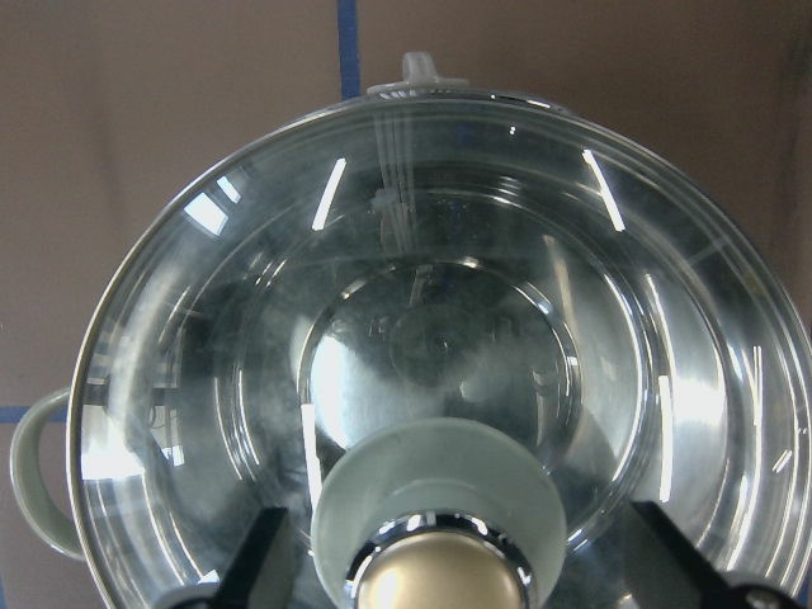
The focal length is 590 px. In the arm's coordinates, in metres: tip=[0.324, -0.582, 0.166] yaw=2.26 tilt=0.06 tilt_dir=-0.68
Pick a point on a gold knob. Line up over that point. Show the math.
Gold knob: at (435, 570)
Going straight down, the gripper lands at: (453, 520)
Gap right in the picture ~ -0.004 m
Gap up in the picture ~ 0.005 m (as if seen from straight overhead; perspective puts the point's pixel below the landing spot)
Picture right, in the arm's axes = (cos(yaw), sin(yaw)) = (cos(2.26), sin(2.26)) = (-0.636, 0.772)
Picture up, in the arm's axes = (-sin(yaw), cos(yaw)) = (-0.772, -0.636)
Move = gap right * picture right + gap up * picture up = -0.004 * (-0.636, 0.772) + 0.005 * (-0.772, -0.636) = (-0.001, -0.006) m
Target = tip + move = (0.324, -0.582) + (-0.001, -0.006) = (0.323, -0.588) m
Length of the move = sqrt((-0.001)**2 + (-0.006)**2) = 0.006 m
Lined up already (within 0.02 m)? 0.006 < 0.02, so yes
